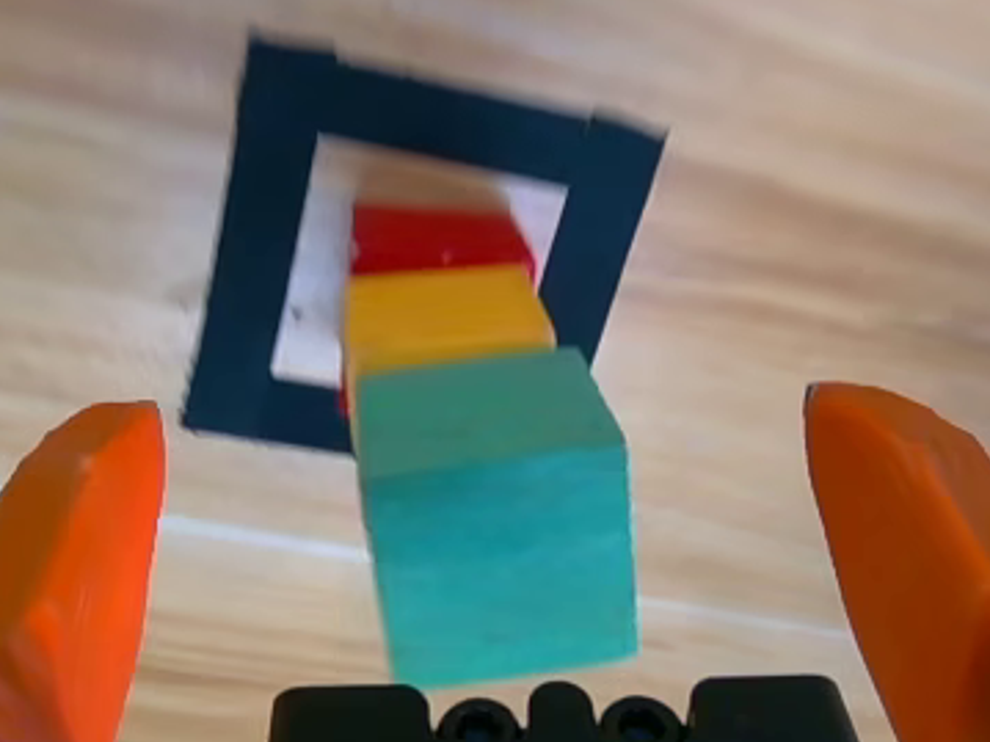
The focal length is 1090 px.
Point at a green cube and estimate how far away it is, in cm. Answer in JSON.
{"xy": [492, 459], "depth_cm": 16.2}
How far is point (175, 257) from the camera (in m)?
0.269
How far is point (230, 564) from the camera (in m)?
0.304
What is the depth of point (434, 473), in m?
0.161
